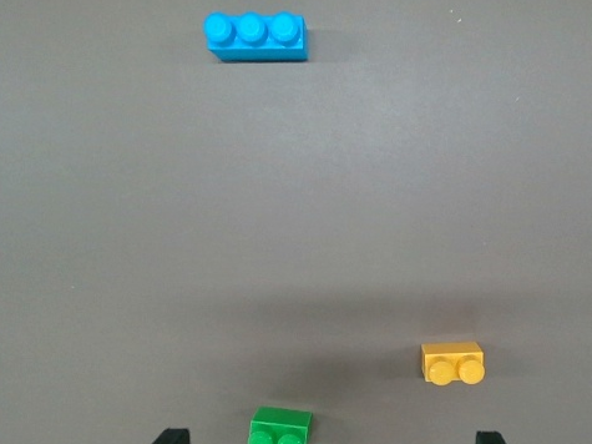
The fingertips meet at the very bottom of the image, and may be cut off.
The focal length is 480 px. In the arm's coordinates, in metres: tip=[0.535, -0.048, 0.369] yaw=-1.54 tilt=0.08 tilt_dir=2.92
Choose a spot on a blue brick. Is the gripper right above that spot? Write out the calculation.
Blue brick: at (249, 38)
Spot straight below the gripper: (362, 259)
Gap right in the picture ≈ -0.102 m
Gap up in the picture ≈ 0.224 m
Picture right, in the arm's axes = (cos(yaw), sin(yaw)) = (cos(-1.54), sin(-1.54)) = (0.031, -1.000)
Picture up, in the arm's axes = (-sin(yaw), cos(yaw)) = (1.000, 0.031)
Move = gap right × picture right + gap up × picture up = -0.102 × (0.031, -1.000) + 0.224 × (1.000, 0.031) = (0.221, 0.109) m
New position = tip + move = (0.535, -0.048) + (0.221, 0.109) = (0.756, 0.061) m
Distance to move = √(0.221² + 0.109²) = 0.246 m
Lined up (within 0.02 m)? 0.246 ≥ 0.02, so no
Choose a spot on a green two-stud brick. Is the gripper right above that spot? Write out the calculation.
Green two-stud brick: at (277, 428)
Spot straight below the gripper: (362, 259)
Gap right in the picture ≈ -0.097 m
Gap up in the picture ≈ -0.178 m
Picture right, in the arm's axes = (cos(yaw), sin(yaw)) = (cos(-1.54), sin(-1.54)) = (0.031, -1.000)
Picture up, in the arm's axes = (-sin(yaw), cos(yaw)) = (1.000, 0.031)
Move = gap right × picture right + gap up × picture up = -0.097 × (0.031, -1.000) + (-0.178) × (1.000, 0.031) = (-0.181, 0.091) m
New position = tip + move = (0.535, -0.048) + (-0.181, 0.091) = (0.354, 0.043) m
Distance to move = √((-0.181)² + 0.091²) = 0.203 m
Lined up (within 0.02 m)? 0.203 ≥ 0.02, so no
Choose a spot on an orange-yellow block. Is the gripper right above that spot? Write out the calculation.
Orange-yellow block: at (449, 362)
Spot straight below the gripper: (362, 259)
Gap right in the picture ≈ 0.090 m
Gap up in the picture ≈ -0.105 m
Picture right, in the arm's axes = (cos(yaw), sin(yaw)) = (cos(-1.54), sin(-1.54)) = (0.031, -1.000)
Picture up, in the arm's axes = (-sin(yaw), cos(yaw)) = (1.000, 0.031)
Move = gap right × picture right + gap up × picture up = 0.090 × (0.031, -1.000) + (-0.105) × (1.000, 0.031) = (-0.102, -0.093) m
New position = tip + move = (0.535, -0.048) + (-0.102, -0.093) = (0.433, -0.141) m
Distance to move = √((-0.102)² + (-0.093)²) = 0.138 m
Lined up (within 0.02 m)? 0.138 ≥ 0.02, so no
